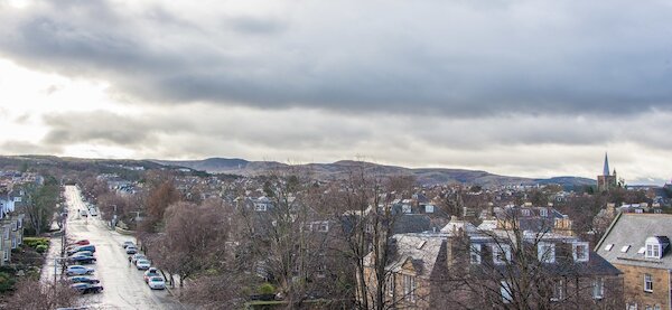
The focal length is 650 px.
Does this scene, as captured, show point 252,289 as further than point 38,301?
Yes

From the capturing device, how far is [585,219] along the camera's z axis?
259 feet

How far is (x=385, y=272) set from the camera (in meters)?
33.5

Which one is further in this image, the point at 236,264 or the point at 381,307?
the point at 236,264

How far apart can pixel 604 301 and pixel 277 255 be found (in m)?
22.1

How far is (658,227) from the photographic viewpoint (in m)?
46.0

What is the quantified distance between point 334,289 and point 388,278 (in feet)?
22.2

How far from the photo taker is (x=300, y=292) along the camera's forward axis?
42.0 meters

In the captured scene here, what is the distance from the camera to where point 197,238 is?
207 feet

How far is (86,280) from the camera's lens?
57031 mm

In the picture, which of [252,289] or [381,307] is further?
[252,289]

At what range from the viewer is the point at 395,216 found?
33906 mm

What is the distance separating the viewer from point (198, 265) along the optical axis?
58219 millimetres

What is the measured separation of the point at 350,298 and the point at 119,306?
67.7ft

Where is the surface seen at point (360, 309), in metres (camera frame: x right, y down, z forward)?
(1.26, 8.09, 33.78)

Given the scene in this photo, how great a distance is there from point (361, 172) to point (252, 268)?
67.4 feet

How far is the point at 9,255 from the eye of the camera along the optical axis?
68.0m

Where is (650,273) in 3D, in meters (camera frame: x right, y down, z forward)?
(21.26, 8.03, 43.69)

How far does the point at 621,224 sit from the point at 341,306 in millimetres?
24360

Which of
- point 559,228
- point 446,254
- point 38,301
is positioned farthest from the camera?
point 559,228

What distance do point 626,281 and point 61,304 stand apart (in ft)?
120

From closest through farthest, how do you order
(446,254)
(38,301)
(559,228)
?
(38,301)
(446,254)
(559,228)

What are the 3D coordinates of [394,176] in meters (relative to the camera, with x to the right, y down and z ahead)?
(4.52, 1.64, 49.66)
